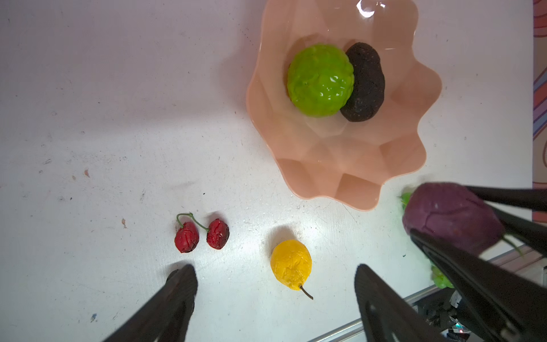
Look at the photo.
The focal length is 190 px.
Looking at this photo, what's the depth of the bumpy lime-green ball?
roughly 20 centimetres
Check whether the width of the bumpy lime-green ball is under 3.4 centimetres. (Y/N)
N
To grasp the wrinkled yellow fruit, what opening width is needed?
roughly 5 centimetres
What's the camera depth reading for the wrinkled yellow fruit?
roughly 24 centimetres
How far is it from the wrinkled yellow fruit @ (291, 258) over to the bumpy lime-green ball @ (320, 77)?
roughly 20 centimetres
